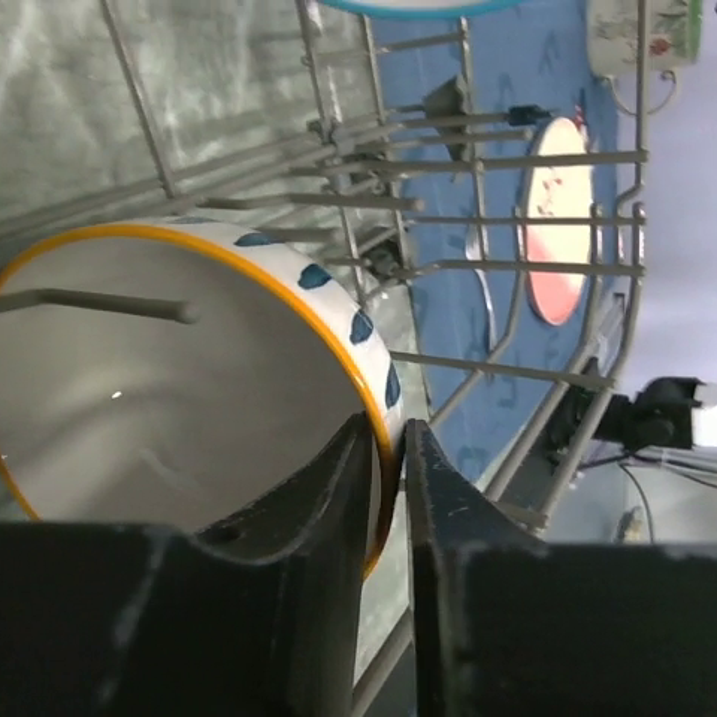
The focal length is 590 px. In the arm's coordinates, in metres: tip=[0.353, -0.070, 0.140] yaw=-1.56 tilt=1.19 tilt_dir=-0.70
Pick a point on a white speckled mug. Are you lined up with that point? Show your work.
White speckled mug: at (117, 417)
Spot straight below the gripper: (236, 408)
Offset right in the image ≈ -0.018 m
Offset up in the image ≈ -0.004 m
Image right, in the arm's axes = (cos(yaw), sin(yaw)) = (cos(-1.56), sin(-1.56)) = (0.011, -1.000)
Image up, in the arm's axes = (-sin(yaw), cos(yaw)) = (1.000, 0.011)
Move = offset right × image right + offset up × image up = -0.018 × (0.011, -1.000) + (-0.004) × (1.000, 0.011) = (-0.004, 0.018) m
Target = tip + move = (0.353, -0.070) + (-0.004, 0.018) = (0.349, -0.052) m
Length of the move = √((-0.004)² + 0.018²) = 0.018 m
Lined up (within 0.02 m)? 0.018 < 0.02, so yes
